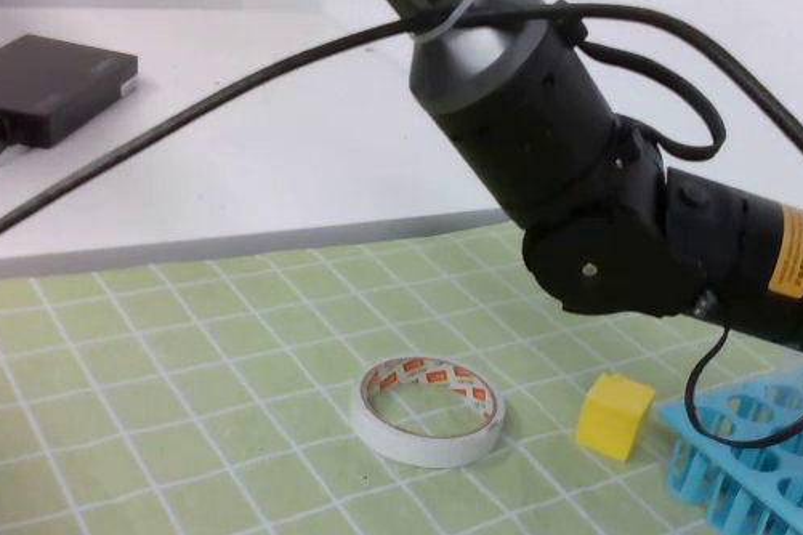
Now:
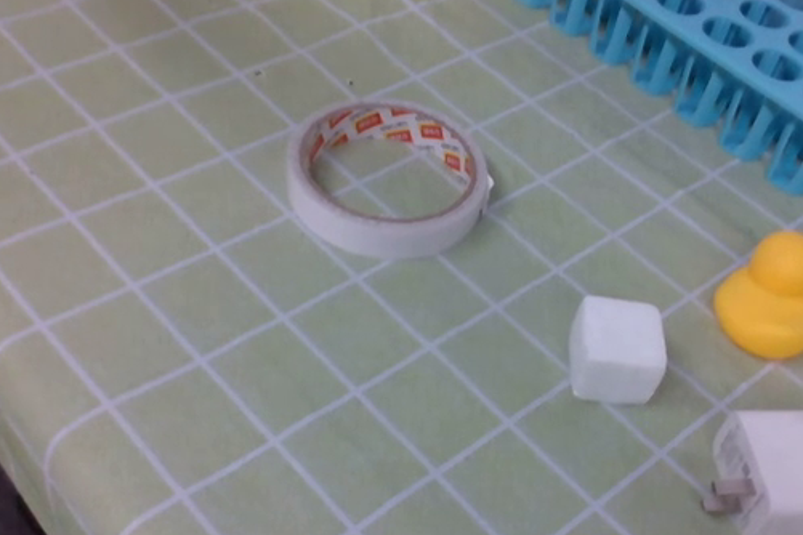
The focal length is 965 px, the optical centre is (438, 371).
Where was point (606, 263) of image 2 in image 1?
out of view
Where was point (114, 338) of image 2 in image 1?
out of view
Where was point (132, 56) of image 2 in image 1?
out of view
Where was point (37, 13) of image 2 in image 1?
[197, 481]
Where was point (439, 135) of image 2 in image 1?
out of view
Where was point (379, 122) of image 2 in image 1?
out of view
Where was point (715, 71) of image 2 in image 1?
out of view
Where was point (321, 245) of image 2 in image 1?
out of view
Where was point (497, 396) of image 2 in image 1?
out of view
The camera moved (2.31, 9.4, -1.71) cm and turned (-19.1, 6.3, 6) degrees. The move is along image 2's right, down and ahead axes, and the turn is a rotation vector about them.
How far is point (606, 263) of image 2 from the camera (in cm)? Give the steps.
Same point in image 1: out of view, so can't triangulate
Depth ≈ 46.9 cm
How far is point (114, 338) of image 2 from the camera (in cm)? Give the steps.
Same point in image 1: out of view, so can't triangulate
Depth ≈ 39.7 cm
